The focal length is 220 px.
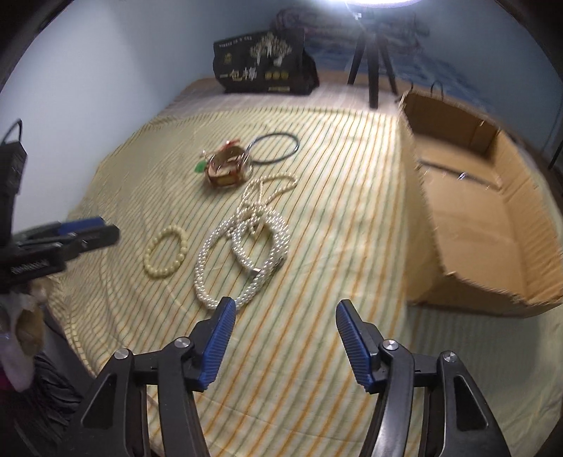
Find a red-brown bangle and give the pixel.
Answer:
(227, 169)

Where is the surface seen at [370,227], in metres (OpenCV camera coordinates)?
(0.078, -0.015, 0.182)

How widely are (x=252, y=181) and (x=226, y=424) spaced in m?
0.240

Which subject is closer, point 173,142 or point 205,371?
point 205,371

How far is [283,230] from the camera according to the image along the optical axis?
19.1 centimetres

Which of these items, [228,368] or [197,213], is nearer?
[228,368]

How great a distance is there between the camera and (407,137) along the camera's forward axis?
0.156 m

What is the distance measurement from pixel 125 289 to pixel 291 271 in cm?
18.9

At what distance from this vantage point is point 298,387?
130 mm

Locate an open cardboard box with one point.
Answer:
(486, 211)

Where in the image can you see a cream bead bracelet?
(165, 252)

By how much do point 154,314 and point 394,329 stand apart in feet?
0.693

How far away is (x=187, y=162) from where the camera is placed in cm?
28.0

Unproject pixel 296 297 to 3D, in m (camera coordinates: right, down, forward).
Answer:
(0.010, 0.041, 0.164)

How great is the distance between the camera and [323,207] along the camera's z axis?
0.656 ft

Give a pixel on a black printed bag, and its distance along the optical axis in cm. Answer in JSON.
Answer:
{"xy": [264, 65], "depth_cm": 32.4}

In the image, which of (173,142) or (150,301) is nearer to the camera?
(150,301)

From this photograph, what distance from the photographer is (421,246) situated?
0.382 ft

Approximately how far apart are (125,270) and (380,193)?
298mm

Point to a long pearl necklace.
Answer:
[246,243]

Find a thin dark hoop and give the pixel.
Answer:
(276, 148)

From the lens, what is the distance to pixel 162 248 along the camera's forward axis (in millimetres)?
214

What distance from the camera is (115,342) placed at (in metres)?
0.164
